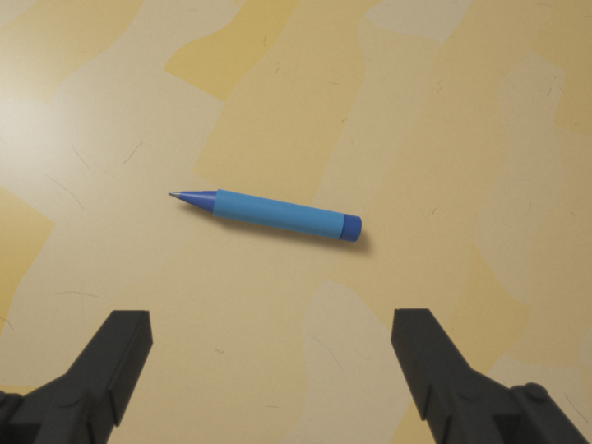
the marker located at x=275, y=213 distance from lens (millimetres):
214
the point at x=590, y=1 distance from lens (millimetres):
326
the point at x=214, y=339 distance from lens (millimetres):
203
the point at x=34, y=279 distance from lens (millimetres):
199
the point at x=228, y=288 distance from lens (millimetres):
212
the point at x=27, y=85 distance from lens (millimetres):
229
